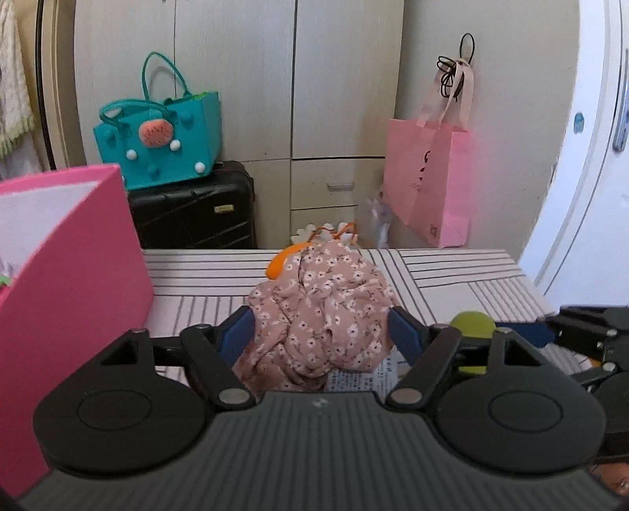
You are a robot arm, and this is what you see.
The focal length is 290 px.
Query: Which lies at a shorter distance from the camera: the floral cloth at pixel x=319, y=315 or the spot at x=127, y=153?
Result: the floral cloth at pixel x=319, y=315
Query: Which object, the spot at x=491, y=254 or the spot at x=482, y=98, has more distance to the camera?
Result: the spot at x=482, y=98
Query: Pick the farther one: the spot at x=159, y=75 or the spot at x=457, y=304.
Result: the spot at x=159, y=75
